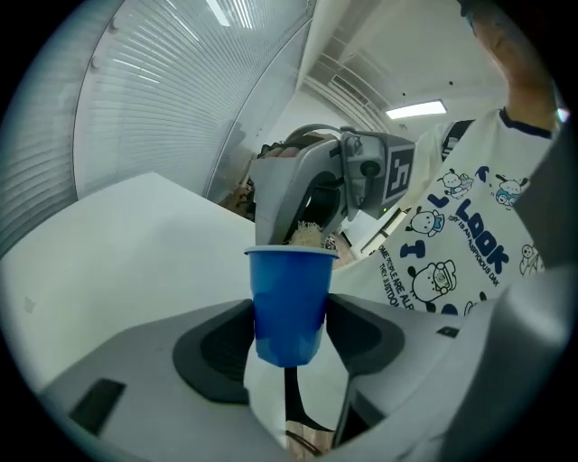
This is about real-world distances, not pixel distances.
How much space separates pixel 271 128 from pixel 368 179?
3.075 m

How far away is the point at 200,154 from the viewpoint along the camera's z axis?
74.3cm

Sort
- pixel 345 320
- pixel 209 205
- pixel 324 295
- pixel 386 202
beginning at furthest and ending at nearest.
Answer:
1. pixel 209 205
2. pixel 386 202
3. pixel 324 295
4. pixel 345 320

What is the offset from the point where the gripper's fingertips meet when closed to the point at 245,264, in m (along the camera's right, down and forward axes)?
(-0.113, 0.038, 0.217)

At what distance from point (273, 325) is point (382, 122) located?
12.912 feet

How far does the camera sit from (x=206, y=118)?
1.839 feet

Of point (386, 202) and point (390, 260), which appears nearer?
point (386, 202)

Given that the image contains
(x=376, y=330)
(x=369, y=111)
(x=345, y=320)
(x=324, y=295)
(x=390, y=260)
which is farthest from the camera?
(x=369, y=111)

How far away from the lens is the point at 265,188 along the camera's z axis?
0.098 meters

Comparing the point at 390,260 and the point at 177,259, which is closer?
the point at 390,260

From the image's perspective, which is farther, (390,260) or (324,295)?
(390,260)

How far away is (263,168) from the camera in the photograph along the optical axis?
0.105m

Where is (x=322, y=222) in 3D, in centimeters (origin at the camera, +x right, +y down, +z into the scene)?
(3.4, -0.6, 12.9)

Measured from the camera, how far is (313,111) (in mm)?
2527

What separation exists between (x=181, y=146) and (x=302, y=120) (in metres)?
3.044

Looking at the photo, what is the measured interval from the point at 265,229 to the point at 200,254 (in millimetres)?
265

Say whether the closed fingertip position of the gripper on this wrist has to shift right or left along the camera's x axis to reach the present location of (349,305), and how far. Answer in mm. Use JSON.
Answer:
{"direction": "right", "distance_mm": 34}

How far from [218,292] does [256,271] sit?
200 mm

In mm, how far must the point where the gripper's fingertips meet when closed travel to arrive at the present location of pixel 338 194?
97

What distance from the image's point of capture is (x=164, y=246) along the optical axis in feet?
0.765

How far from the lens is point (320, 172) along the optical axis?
0.098 metres

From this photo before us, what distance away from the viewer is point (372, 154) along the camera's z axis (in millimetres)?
93

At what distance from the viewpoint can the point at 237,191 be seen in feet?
7.575

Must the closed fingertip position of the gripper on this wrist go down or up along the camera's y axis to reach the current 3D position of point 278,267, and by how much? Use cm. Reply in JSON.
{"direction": "up", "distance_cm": 2.7}

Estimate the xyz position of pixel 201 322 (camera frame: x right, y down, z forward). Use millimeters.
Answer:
(-45, 50, 57)

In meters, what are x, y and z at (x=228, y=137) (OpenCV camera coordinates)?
(-0.481, -0.743, 0.942)

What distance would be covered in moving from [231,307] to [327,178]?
12.2cm
